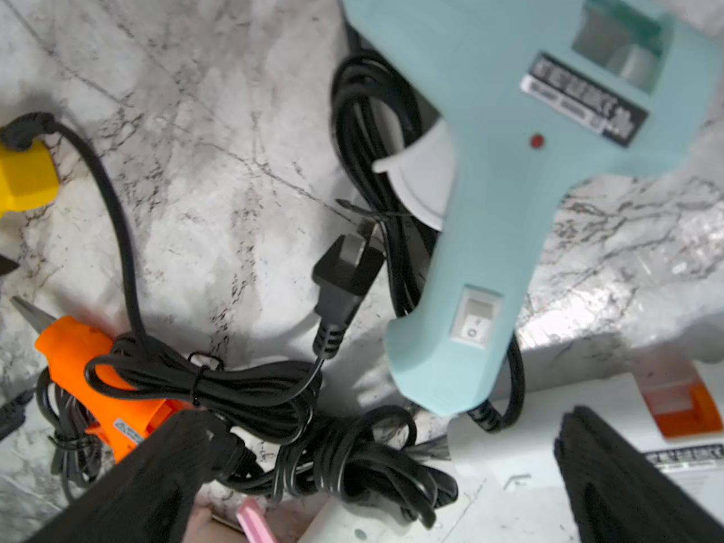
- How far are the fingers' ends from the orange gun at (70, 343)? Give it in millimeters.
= 186
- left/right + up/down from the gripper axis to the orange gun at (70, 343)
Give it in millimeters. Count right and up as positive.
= [-160, -51]
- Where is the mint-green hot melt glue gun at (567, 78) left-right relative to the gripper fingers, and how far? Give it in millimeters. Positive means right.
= 40
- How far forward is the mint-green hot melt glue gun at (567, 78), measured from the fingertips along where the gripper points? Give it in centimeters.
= 2.5
